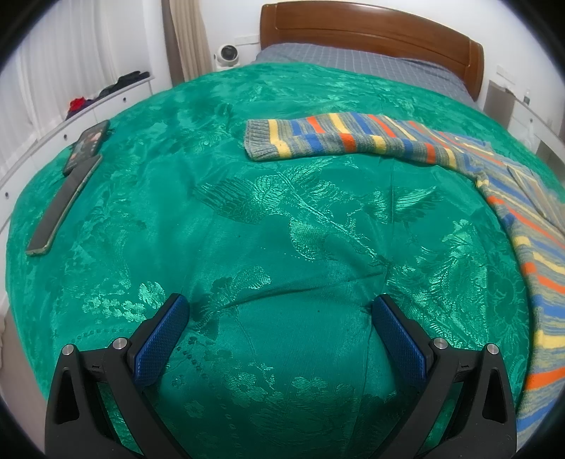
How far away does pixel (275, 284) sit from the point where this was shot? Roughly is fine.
95 mm

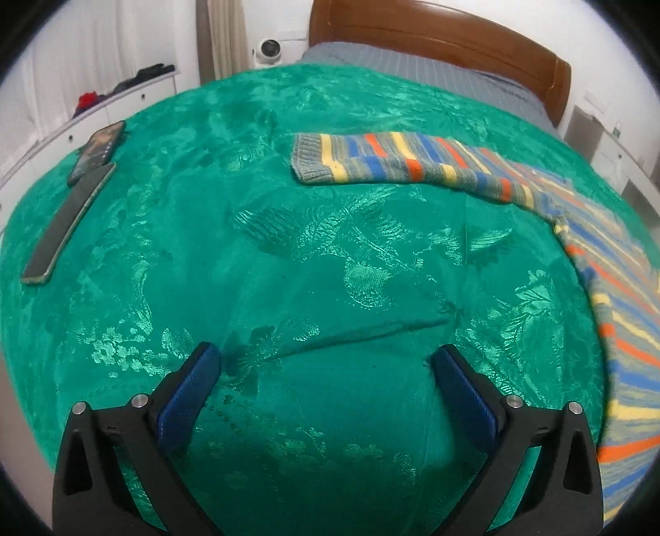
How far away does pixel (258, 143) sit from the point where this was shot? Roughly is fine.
197 mm

